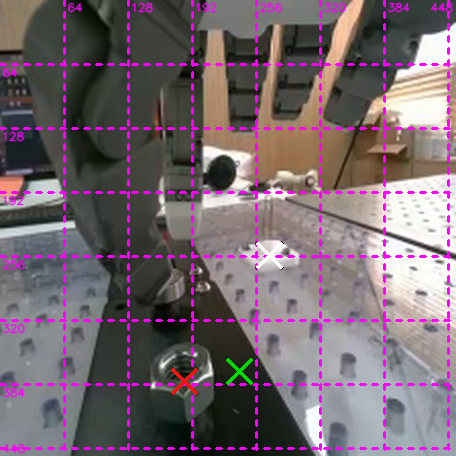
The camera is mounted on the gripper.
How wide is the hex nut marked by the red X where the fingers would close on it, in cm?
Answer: 1.8 cm.
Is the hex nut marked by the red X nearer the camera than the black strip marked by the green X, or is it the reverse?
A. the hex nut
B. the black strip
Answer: A.
